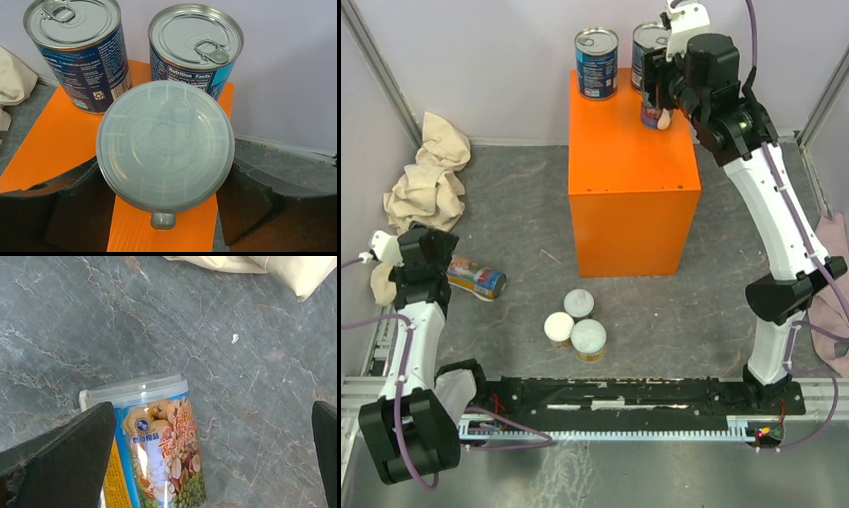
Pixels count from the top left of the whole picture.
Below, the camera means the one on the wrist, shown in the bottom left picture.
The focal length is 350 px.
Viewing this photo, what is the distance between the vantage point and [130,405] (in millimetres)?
207

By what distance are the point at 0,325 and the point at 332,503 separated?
0.711ft

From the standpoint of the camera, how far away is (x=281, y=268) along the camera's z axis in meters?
0.244

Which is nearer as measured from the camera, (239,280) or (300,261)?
(300,261)

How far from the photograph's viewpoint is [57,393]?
249 mm

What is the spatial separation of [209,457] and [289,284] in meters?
0.157

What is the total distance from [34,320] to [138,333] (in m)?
0.073

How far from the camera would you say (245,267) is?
294 millimetres

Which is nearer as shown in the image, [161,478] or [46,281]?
[161,478]

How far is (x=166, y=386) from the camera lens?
215 millimetres

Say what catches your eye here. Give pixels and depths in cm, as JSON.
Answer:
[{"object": "colourful can", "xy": [160, 481], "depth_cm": 21.0}]

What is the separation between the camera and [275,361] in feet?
1.093

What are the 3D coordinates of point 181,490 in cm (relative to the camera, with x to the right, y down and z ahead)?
(0.8, 6.7, 21.8)

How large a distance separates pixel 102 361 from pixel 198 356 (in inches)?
3.22

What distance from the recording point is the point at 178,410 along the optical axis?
21.9cm

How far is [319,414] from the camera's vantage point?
12.8 cm

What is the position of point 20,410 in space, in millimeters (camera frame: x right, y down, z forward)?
(-95, 18, 240)

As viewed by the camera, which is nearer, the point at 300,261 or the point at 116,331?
the point at 300,261
